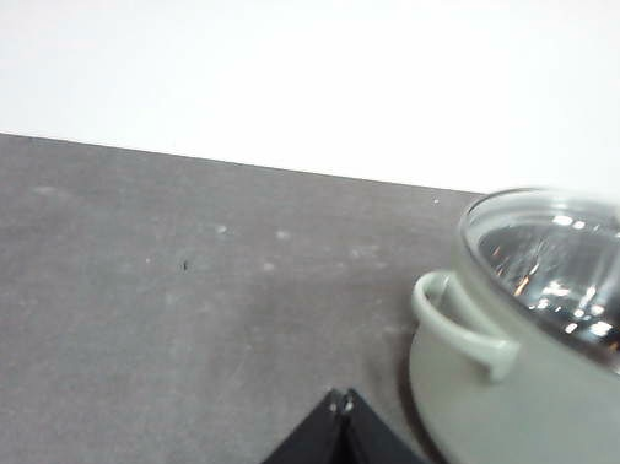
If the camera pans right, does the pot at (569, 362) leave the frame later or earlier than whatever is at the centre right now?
later
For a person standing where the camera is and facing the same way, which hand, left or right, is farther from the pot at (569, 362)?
left
